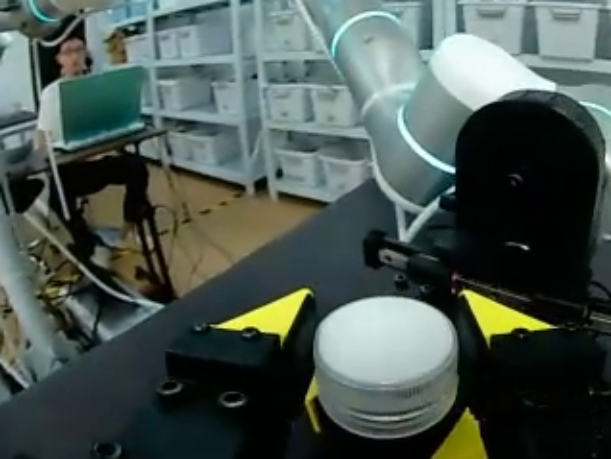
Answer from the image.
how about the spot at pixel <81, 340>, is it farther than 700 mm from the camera yes
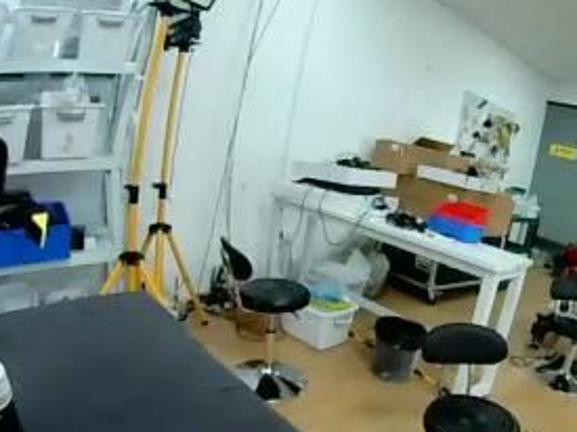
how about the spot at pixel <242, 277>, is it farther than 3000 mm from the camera no
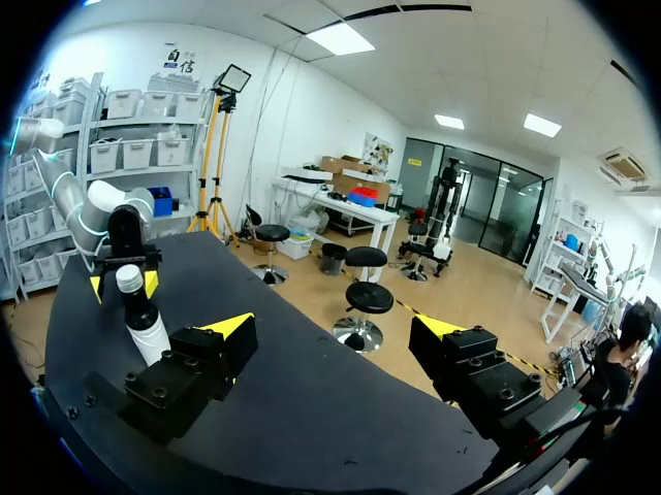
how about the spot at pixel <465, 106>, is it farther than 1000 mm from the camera yes
